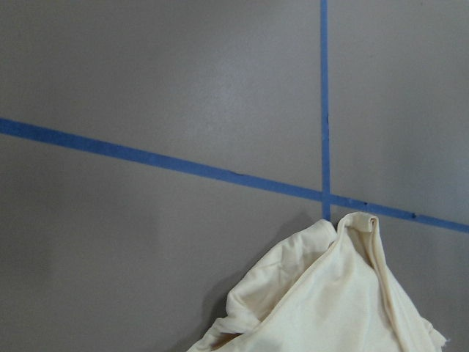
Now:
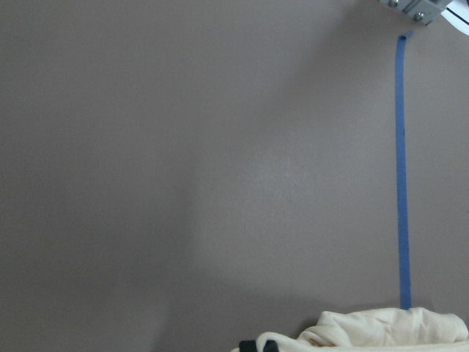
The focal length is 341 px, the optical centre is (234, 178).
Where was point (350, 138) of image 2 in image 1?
out of view
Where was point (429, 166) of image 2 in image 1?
[346, 19]
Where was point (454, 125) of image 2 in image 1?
out of view
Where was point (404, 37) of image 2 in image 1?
out of view
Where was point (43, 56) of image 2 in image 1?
out of view
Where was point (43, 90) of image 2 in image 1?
out of view
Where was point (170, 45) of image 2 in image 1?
out of view
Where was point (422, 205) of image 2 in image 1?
[340, 44]
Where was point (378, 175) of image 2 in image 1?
[309, 18]
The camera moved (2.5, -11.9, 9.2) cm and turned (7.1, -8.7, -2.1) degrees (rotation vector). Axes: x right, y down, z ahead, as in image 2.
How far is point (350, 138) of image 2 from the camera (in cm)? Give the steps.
Match in image 1: out of view, so can't triangulate
Depth ≈ 27.3 cm
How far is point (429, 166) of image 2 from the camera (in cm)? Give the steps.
Match in image 1: (346, 19)
Lens distortion: small
Corrected for the turn = (346, 19) rotated by (-7.1, 8.7, 2.1) degrees = (405, 65)
Disparity in y = 65 − 166 = -101 px
Pixels from centre = 65 − 178 = -113 px
Depth = (focal length × move down − pixels from centre × move ahead) / disparity = (341 × (-11.9) − (-113) × 9.2) / (-101) = (-4057.9 − (-1039.6)) / (-101) = -3018.3 / (-101) = 29.9 cm
